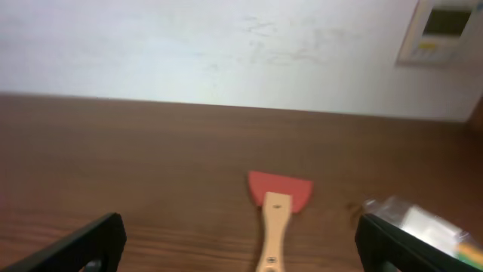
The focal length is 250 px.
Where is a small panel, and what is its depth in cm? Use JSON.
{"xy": [437, 30], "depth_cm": 52.0}
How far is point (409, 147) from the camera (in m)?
0.496
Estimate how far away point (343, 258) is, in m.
0.274
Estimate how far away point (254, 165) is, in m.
0.419
